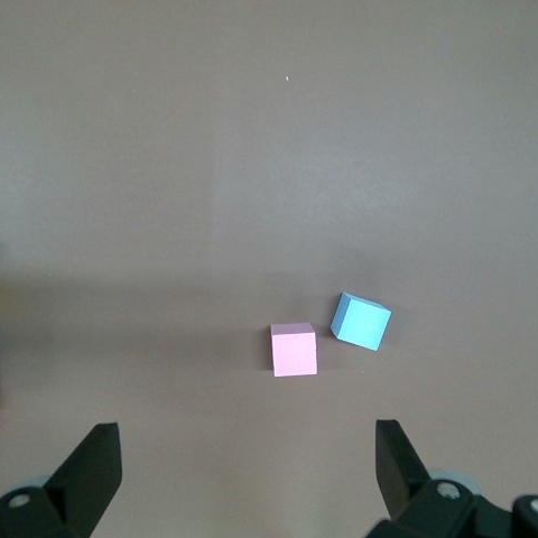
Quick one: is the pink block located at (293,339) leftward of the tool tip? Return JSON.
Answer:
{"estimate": false}
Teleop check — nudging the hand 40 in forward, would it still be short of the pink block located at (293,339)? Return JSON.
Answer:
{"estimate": false}
